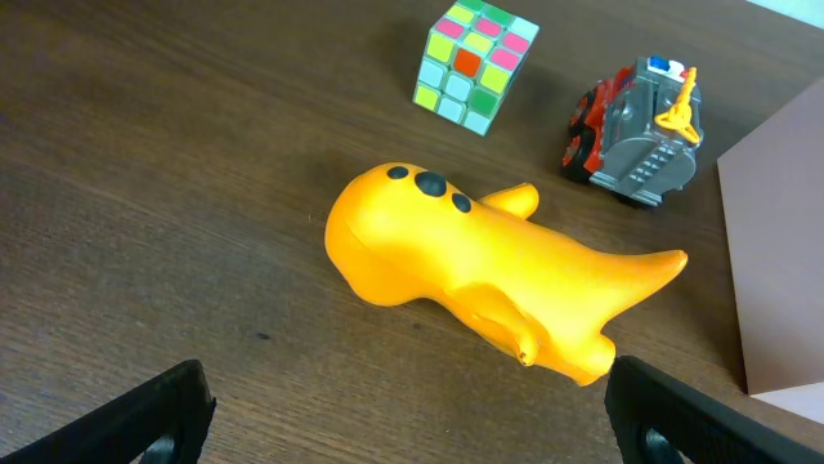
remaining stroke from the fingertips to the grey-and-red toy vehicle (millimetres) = 155
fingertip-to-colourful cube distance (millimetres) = 209
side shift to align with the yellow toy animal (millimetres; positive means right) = +26
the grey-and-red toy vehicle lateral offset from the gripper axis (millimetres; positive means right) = +122
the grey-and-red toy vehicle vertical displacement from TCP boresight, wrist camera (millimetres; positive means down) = -24
